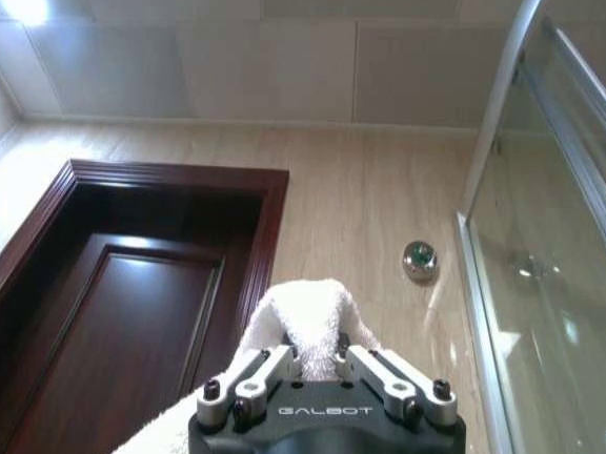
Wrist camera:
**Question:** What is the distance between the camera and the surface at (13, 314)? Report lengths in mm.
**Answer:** The surface at (13, 314) sits about 951 millimetres away.

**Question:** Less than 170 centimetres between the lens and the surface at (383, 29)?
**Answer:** Yes

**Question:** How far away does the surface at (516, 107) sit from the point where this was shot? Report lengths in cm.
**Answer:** Its depth is about 72.5 centimetres.

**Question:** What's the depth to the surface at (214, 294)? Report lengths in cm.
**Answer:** 102.9 centimetres, roughly.

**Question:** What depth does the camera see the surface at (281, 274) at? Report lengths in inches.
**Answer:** Roughly 36.6 inches from the viewpoint.

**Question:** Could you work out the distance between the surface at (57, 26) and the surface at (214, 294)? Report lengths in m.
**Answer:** About 0.956 metres apart.

